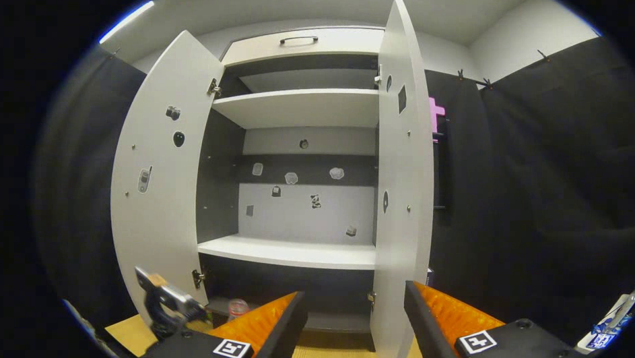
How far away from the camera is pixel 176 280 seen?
1.350 ft

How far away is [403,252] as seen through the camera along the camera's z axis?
0.841 ft

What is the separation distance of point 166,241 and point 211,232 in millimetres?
247

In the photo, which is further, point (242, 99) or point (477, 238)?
point (477, 238)

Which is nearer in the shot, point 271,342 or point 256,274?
point 271,342

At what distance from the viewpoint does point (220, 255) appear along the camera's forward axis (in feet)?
1.752

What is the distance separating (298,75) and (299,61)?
104 mm

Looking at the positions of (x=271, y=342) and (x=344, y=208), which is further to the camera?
(x=344, y=208)

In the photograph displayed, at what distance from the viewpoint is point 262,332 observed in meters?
0.082

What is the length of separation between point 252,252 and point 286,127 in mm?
605

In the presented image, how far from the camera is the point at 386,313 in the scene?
1.007 ft

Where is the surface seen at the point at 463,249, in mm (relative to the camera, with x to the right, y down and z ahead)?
(716, 389, 832)

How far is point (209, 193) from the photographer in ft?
2.120

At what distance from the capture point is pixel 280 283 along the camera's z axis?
76.6 centimetres

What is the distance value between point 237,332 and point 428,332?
3.80 inches

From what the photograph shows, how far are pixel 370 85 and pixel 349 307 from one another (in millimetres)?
919

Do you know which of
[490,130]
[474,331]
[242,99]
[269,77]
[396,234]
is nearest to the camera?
[474,331]

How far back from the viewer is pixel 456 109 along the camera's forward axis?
0.915 meters

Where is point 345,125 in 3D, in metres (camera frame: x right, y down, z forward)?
(0.110, -0.252, 0.853)

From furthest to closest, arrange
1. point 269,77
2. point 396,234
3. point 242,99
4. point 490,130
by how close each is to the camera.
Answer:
point 490,130
point 269,77
point 242,99
point 396,234

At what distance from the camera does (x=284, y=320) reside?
0.314 feet

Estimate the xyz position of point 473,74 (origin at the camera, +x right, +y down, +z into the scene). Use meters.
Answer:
(1.297, -1.105, 1.311)

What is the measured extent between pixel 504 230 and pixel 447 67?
1.493 metres
